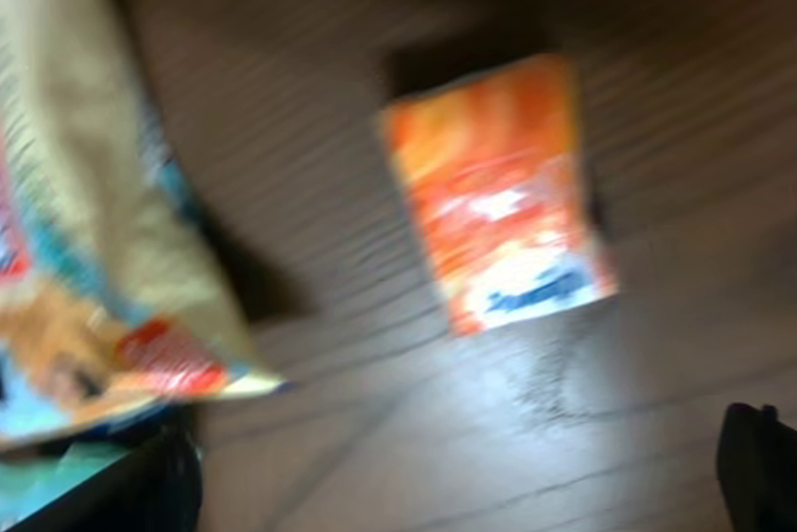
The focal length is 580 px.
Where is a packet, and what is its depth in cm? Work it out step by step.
Pixel: (481, 136)
Edges: (471, 80), (533, 317)
Size in the image = sqrt((533 - 471)^2 + (317 - 80)^2) = 245 px
True size: about 7.1 cm
Depth = focal length * true size / size in the image = 580 * 7.1 / 245 = 16.8 cm
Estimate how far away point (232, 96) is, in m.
0.184
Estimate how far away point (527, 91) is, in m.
0.152
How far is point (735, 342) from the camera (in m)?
0.203
